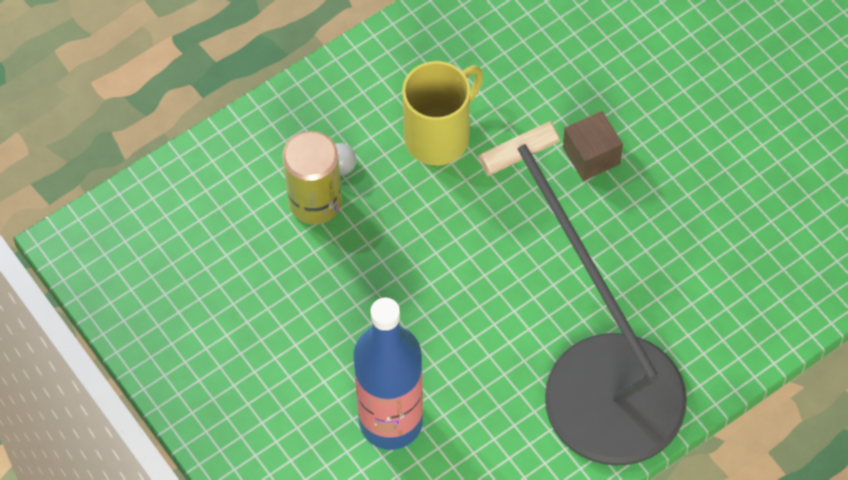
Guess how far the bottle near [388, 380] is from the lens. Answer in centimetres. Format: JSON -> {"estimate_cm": 271}
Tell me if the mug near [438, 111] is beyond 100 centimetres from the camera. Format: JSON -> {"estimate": true}
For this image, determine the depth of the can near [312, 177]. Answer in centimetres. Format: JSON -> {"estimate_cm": 291}
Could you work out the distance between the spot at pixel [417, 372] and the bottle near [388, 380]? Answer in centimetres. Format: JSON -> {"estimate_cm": 4}
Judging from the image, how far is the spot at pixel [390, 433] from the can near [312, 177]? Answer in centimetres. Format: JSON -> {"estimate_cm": 32}
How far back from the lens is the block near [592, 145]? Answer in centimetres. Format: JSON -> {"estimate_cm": 300}
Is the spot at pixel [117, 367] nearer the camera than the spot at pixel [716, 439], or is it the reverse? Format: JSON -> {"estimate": "spot at pixel [117, 367]"}
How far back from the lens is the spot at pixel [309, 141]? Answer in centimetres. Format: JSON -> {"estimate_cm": 293}
